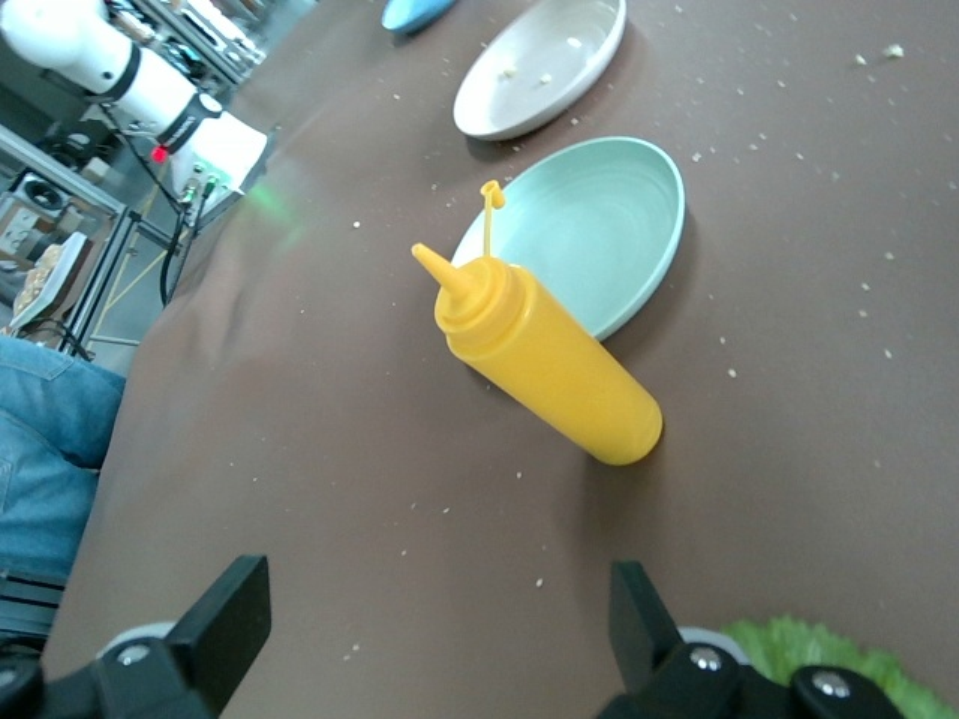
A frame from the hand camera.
<question>is the blue plate seen at x=591, y=217 more right than the gripper fingers
Return a boolean.</question>
<answer>True</answer>
<question>Compute the x-y correction (gripper frame, no approach) needed to point the gripper at the yellow squeeze bottle seen at x=507, y=328. (Unit: meters) Use a full sentence.</question>
<answer>Aiming the tool tip at the yellow squeeze bottle seen at x=507, y=328 without moving forward requires 0.021 metres right and 0.065 metres up.</answer>
